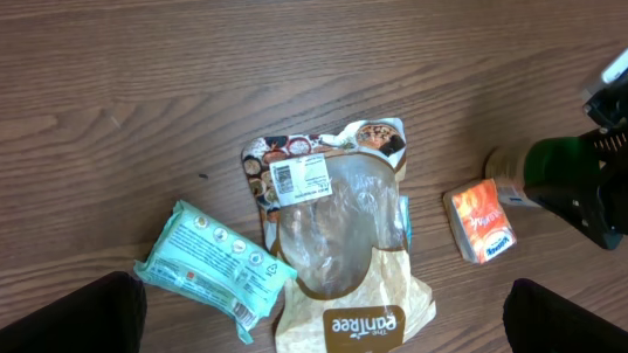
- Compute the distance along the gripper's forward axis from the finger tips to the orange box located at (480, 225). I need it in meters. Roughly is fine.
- 0.24 m
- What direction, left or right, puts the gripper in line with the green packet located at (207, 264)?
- left
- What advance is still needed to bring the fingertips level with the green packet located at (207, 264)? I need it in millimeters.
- 179 mm
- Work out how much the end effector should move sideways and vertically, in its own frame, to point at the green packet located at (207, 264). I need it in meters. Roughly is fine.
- left: 0.10 m / down: 0.15 m
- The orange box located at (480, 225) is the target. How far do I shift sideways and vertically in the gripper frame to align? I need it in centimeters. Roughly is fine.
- right: 16 cm / down: 15 cm
